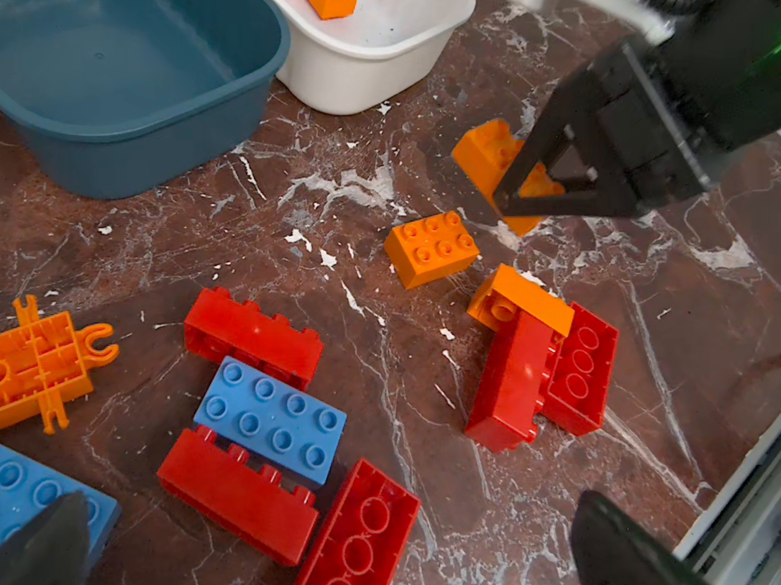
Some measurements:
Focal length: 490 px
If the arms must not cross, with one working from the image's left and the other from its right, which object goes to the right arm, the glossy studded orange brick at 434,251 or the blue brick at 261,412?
the glossy studded orange brick
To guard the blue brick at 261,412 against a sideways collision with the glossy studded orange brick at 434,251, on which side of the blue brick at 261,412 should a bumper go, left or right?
right
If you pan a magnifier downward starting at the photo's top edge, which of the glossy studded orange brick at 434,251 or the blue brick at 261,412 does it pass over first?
the glossy studded orange brick
